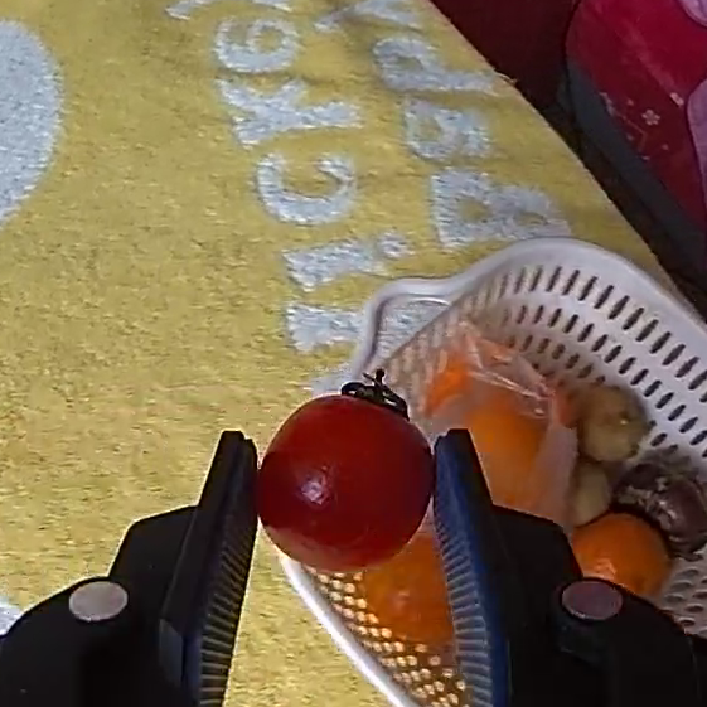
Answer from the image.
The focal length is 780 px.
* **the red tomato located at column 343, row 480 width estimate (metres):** 0.029
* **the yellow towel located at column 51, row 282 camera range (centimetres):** 31.2
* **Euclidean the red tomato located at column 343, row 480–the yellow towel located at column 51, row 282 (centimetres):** 23.5
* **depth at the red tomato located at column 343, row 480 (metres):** 0.114
